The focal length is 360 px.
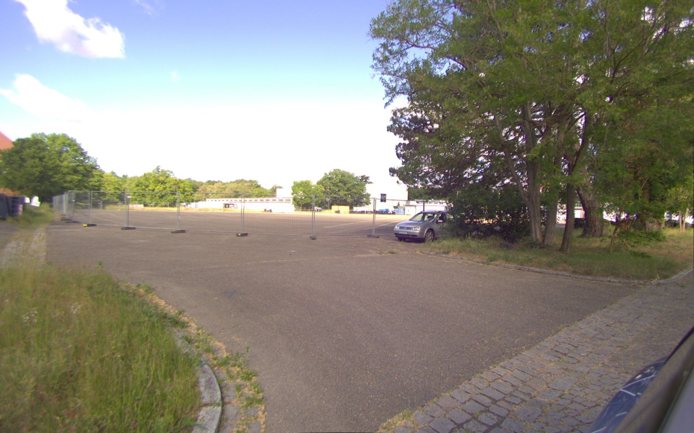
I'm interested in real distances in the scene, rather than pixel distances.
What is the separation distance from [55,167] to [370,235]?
2825 inches

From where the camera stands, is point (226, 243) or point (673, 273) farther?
point (226, 243)

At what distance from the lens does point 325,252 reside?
472 inches

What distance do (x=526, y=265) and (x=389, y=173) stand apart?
12.0 m

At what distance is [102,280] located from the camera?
589 centimetres

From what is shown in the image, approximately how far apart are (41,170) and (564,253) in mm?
76125

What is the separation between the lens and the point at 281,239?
1581 centimetres

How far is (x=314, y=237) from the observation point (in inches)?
642

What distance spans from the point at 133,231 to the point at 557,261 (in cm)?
1817

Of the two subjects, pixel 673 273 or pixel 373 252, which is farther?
pixel 373 252

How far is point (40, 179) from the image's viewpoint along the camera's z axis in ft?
206

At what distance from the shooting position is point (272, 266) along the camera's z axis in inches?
349

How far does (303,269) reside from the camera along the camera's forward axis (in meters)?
8.36

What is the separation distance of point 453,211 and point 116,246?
1236 centimetres

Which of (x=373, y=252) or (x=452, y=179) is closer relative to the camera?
(x=373, y=252)

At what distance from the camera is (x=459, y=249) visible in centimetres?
1211

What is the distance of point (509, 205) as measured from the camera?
13013 mm

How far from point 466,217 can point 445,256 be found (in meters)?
2.79

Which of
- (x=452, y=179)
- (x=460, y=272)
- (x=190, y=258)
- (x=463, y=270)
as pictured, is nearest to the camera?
(x=460, y=272)

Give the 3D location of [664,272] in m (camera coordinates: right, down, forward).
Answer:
(8.19, 1.47, 9.10)

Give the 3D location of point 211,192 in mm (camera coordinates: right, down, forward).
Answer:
(-6352, -928, 17413)

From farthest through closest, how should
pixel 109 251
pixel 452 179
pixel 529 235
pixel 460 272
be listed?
pixel 452 179 → pixel 529 235 → pixel 109 251 → pixel 460 272

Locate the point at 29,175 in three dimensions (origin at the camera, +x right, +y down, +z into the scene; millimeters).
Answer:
(-50286, -5644, 57737)
